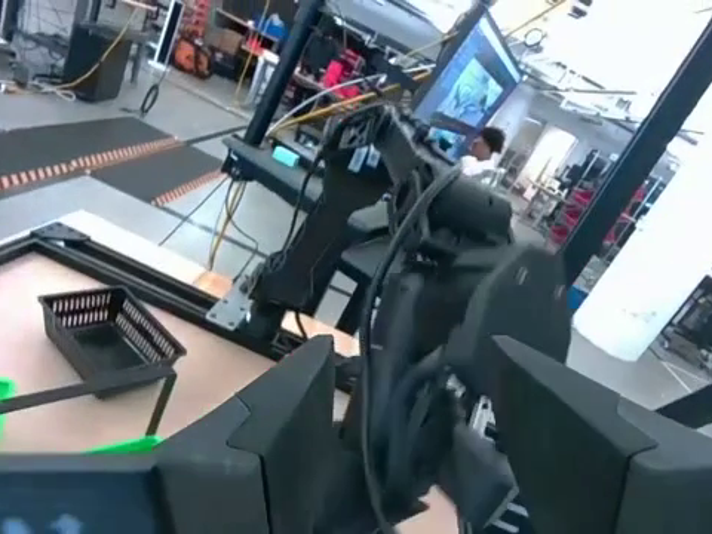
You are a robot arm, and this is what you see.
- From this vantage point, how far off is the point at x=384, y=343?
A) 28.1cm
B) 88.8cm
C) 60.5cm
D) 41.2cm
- A
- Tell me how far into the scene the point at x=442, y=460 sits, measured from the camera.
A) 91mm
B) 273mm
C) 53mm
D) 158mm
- B
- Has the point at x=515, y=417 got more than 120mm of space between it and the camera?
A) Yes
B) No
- B
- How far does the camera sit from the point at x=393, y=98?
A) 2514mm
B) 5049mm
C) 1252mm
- C
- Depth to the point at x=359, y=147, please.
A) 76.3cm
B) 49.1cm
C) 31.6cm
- B
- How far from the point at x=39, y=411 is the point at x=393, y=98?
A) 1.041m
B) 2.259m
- A
